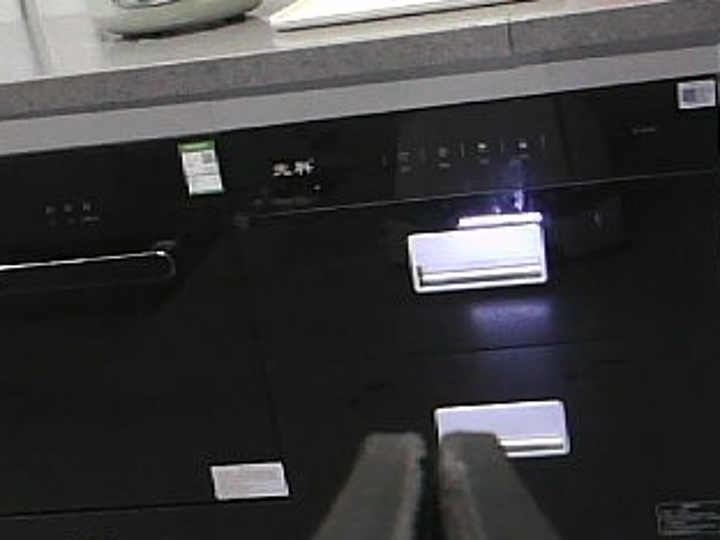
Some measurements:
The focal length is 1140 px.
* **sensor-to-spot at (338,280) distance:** 4.6 ft
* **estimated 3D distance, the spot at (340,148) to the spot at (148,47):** 1.0 ft
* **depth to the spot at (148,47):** 4.8 ft
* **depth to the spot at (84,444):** 5.2 ft
